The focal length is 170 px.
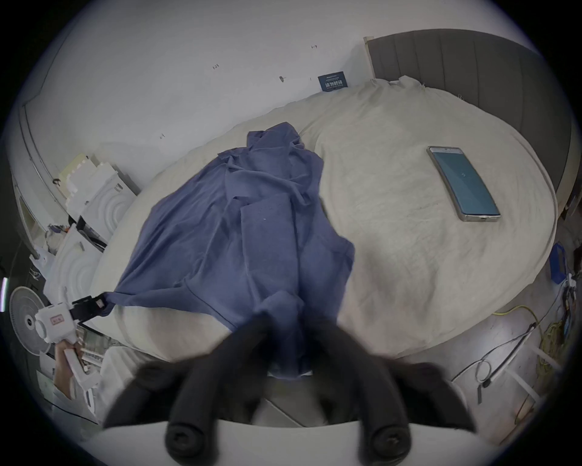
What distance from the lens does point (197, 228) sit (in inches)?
11.65

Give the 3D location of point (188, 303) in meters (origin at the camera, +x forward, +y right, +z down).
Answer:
(0.207, -0.148, 0.101)

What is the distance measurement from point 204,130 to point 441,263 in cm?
138.9

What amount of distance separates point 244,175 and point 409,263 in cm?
30.1

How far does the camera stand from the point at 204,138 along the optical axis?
103.4cm

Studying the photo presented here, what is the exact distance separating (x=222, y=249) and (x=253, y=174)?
145 mm

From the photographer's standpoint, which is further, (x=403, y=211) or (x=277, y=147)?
(x=277, y=147)

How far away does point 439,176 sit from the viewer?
0.608ft

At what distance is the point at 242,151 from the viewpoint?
389 millimetres

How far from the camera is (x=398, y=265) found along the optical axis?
0.495 feet

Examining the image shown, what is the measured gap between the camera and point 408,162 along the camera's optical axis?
0.22 metres

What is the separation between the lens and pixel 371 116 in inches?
13.54

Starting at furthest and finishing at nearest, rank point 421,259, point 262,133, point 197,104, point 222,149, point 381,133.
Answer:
point 197,104 → point 222,149 → point 262,133 → point 381,133 → point 421,259

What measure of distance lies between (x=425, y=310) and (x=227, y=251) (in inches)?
9.79

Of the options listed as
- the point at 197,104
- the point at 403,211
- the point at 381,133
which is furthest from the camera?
the point at 197,104

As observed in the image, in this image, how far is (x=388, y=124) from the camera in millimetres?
302

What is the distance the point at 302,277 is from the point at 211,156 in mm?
651

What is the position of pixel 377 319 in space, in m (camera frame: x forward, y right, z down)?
(0.134, 0.080, 0.079)

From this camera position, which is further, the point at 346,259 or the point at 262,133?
the point at 262,133

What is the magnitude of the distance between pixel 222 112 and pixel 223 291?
3.954 ft

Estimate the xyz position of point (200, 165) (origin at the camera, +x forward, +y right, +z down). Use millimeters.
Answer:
(592, -363, -272)

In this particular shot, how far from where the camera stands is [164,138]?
97.4 cm

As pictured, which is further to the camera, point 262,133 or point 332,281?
point 262,133
